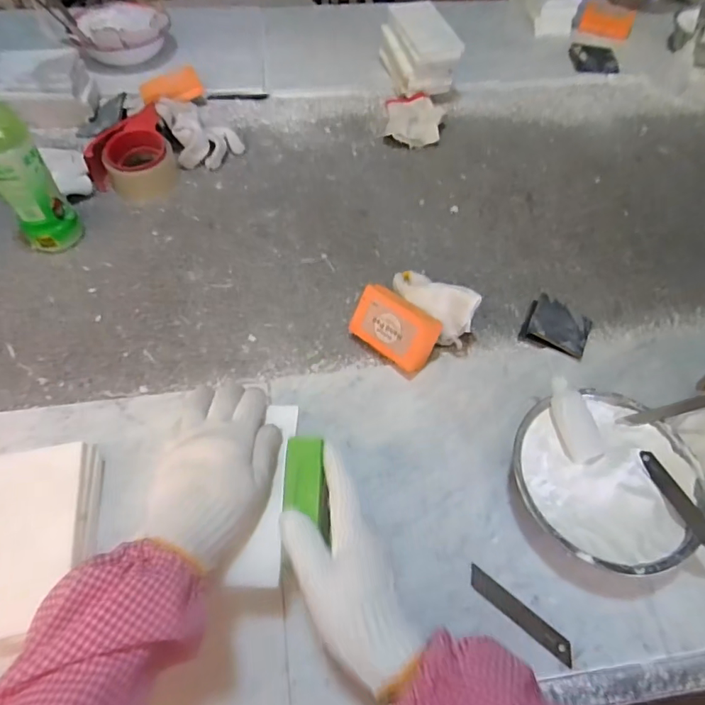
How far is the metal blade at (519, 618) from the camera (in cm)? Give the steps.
Edge pixels: (471, 573), (571, 657)
True size ≈ 11.2 cm
Apparent size = √((571 - 471)² + (657 - 573)²) = 131 px
Focal length ≈ 490 px
Depth = focal length × true size / apparent size = 490 × 11.2 / 131 = 41.9 cm
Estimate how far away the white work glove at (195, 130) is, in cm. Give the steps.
Edge pixels: (157, 104), (244, 153)
True size ≈ 14.9 cm
Apparent size = √((244 - 157)² + (153 - 104)²) = 100 px
Depth = focal length × true size / apparent size = 490 × 14.9 / 100 = 73.0 cm
